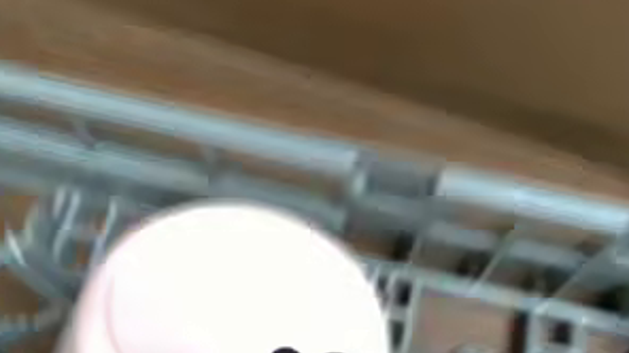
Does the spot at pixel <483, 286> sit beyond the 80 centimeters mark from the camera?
Nope
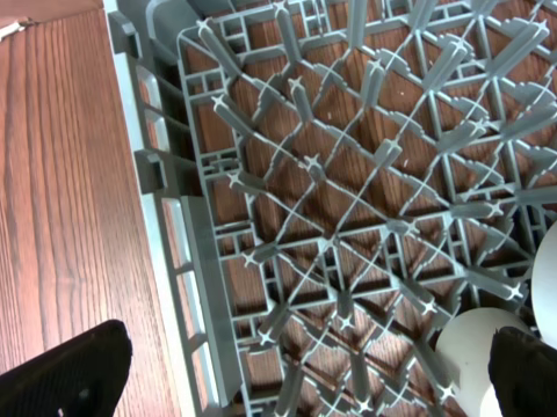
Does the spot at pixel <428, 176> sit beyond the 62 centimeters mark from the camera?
Nope
